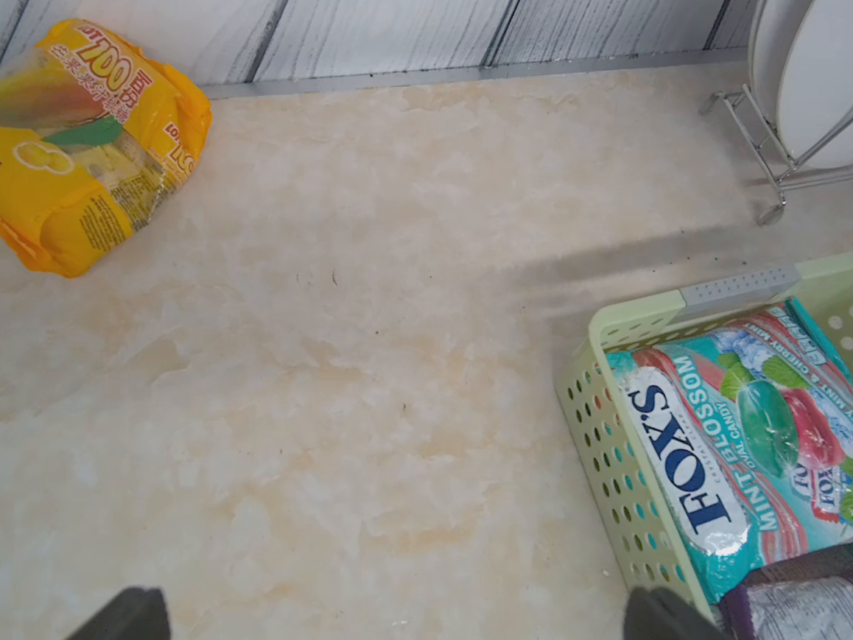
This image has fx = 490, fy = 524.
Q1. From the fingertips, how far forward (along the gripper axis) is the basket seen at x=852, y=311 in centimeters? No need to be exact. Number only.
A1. 23

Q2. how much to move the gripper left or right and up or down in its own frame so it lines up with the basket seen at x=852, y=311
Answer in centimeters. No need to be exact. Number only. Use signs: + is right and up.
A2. [31, -5]

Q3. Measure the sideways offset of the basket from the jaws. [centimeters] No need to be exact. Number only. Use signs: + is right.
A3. 31

